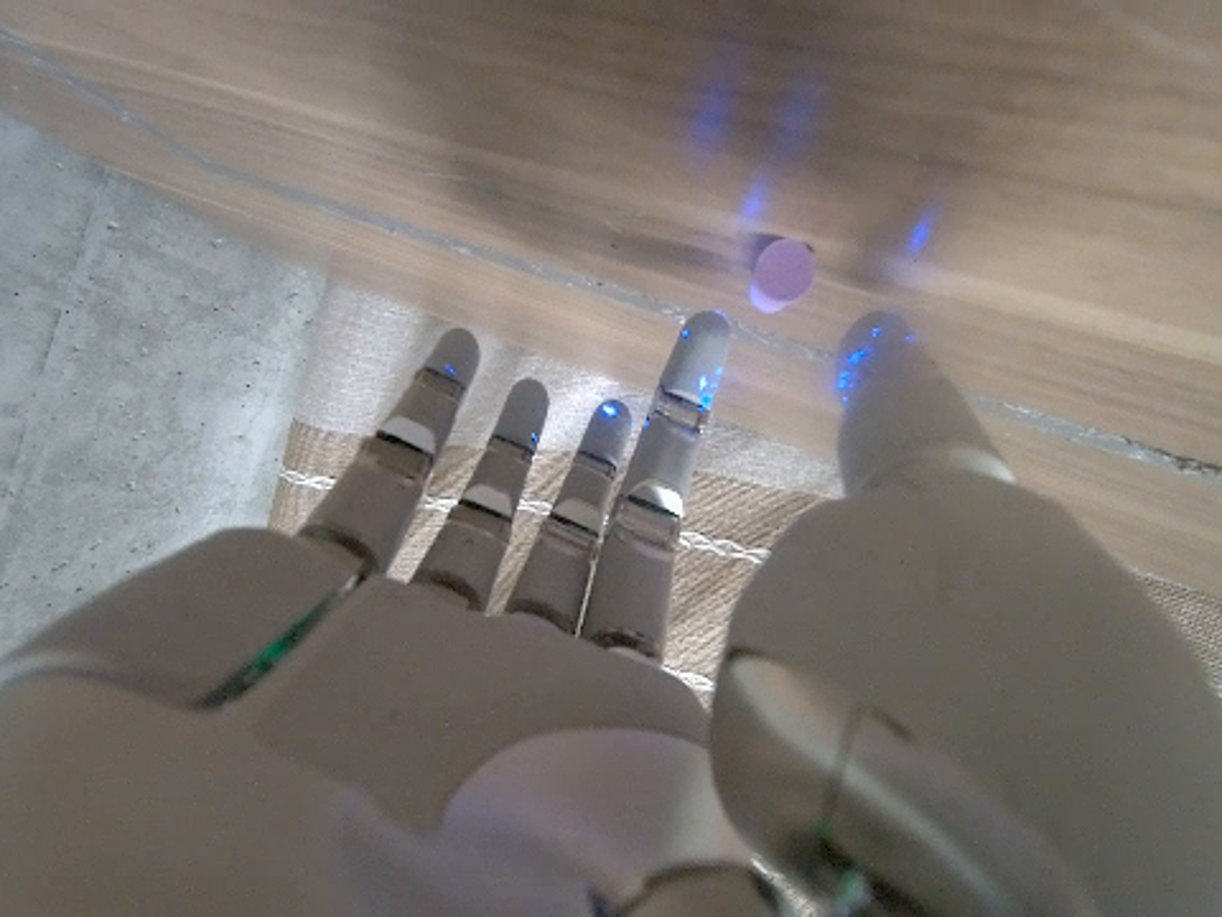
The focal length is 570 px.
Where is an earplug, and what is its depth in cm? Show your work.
Location: (780, 268)
Opposite edges: (752, 270), (814, 282)
Size in pixels = √((814 - 752)² + (282 - 270)²) = 63 px
Physical size ≈ 1.5 cm
Depth = focal length × physical size / size in pixels = 570 × 1.5 / 63 = 13.6 cm
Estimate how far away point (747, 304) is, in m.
0.18
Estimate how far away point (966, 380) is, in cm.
17.2
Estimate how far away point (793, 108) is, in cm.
9.1
